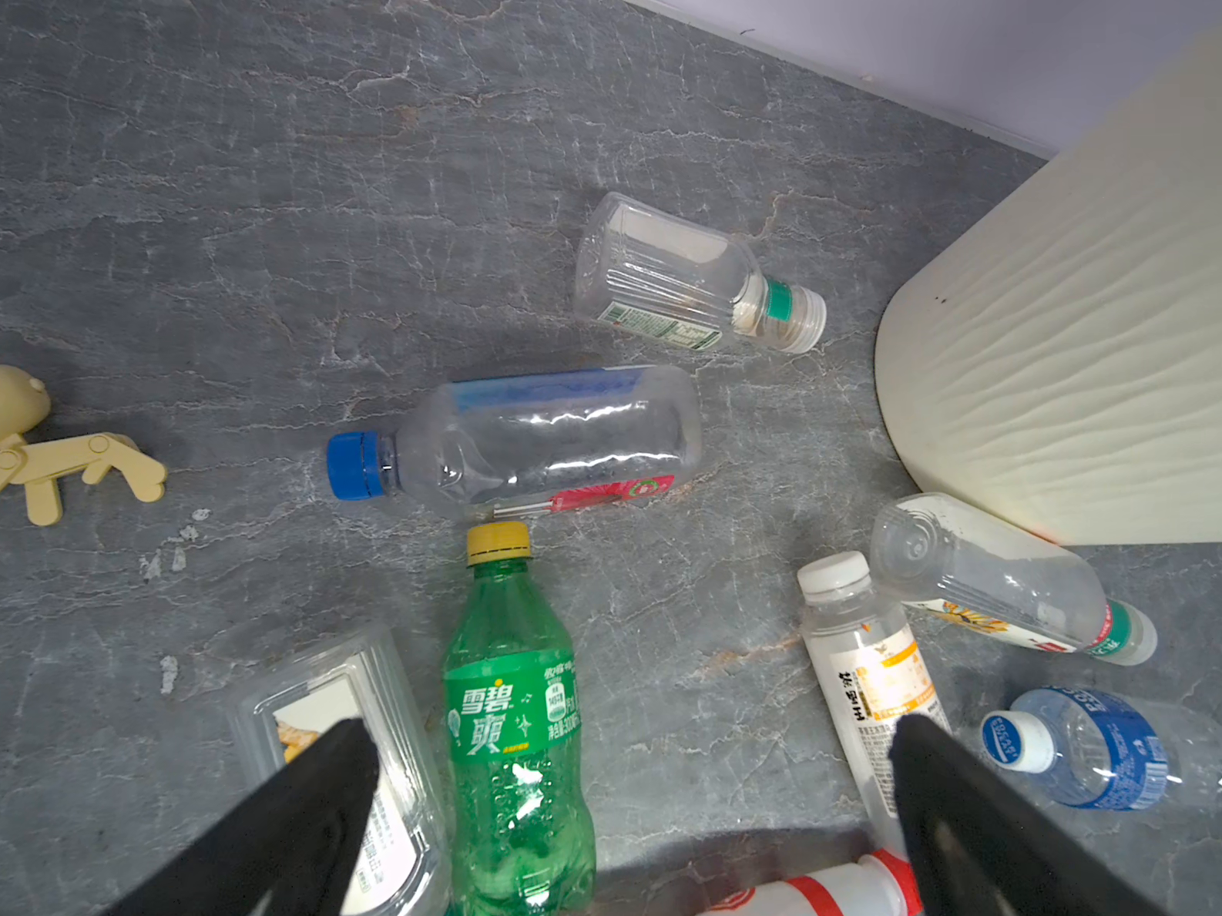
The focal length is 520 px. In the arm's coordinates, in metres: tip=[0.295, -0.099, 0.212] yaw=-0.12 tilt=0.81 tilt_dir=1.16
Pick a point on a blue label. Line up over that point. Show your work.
Blue label: at (1139, 756)
Going straight down, the gripper lands at: (521, 682)
Offset right in the image ~ 0.360 m
Offset up in the image ~ -0.050 m
Image right, in the arm's axes = (cos(yaw), sin(yaw)) = (cos(-0.12), sin(-0.12)) = (0.993, -0.120)
Image up, in the arm's axes = (-sin(yaw), cos(yaw)) = (0.120, 0.993)
Move = offset right * image right + offset up * image up = 0.360 * (0.993, -0.120) + (-0.050) * (0.120, 0.993) = (0.351, -0.093) m
New position = tip + move = (0.295, -0.099) + (0.351, -0.093) = (0.646, -0.192) m
Length of the move = sqrt(0.351**2 + (-0.093)**2) = 0.363 m
Lined up to begin with (within 0.02 m)? 0.363 >= 0.02, so no
